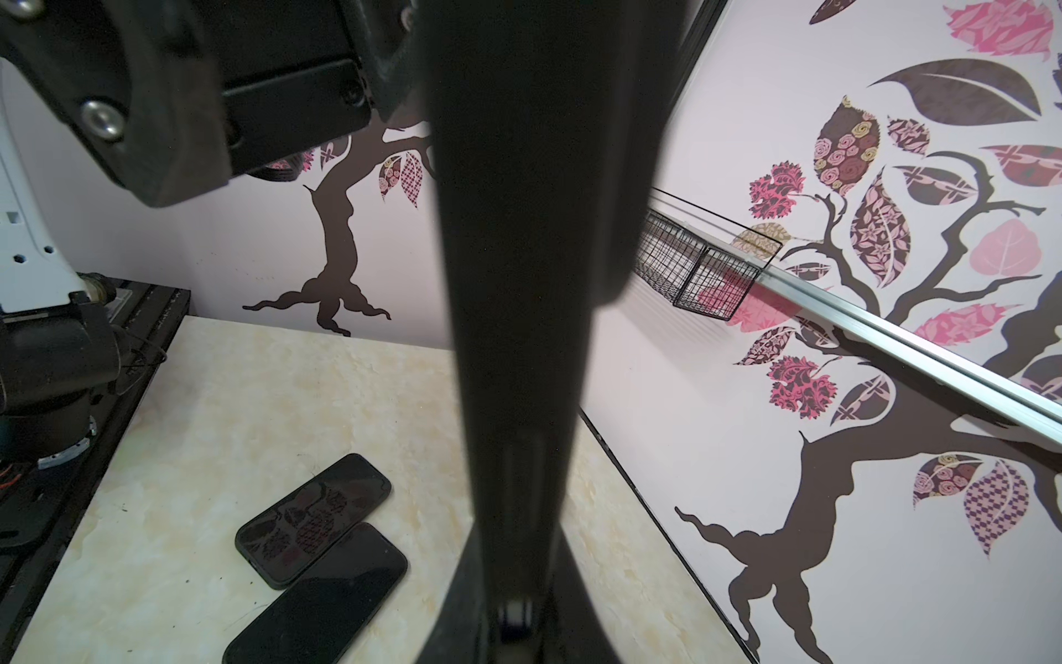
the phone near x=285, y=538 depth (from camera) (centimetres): 37.0
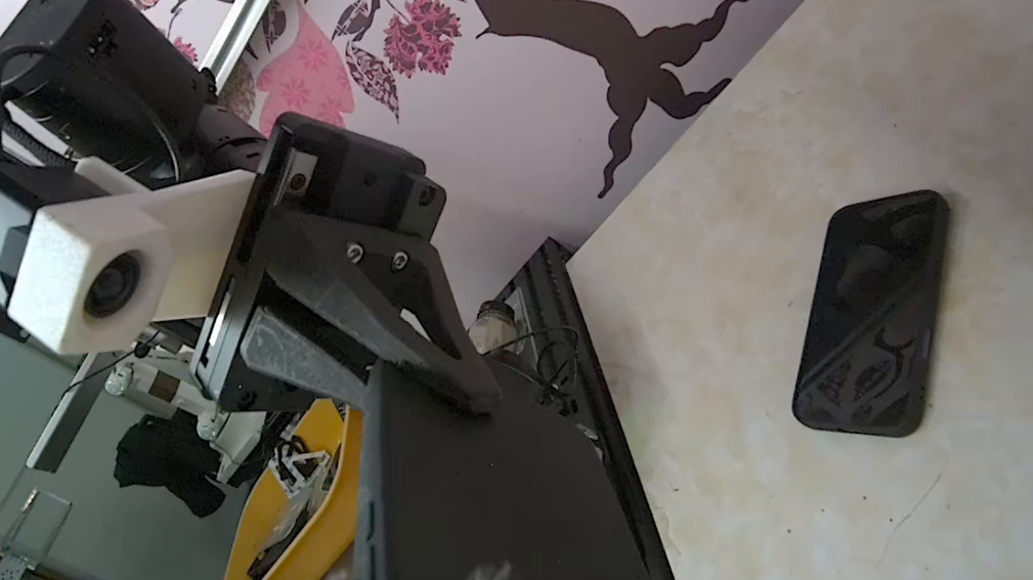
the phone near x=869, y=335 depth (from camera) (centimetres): 41.8
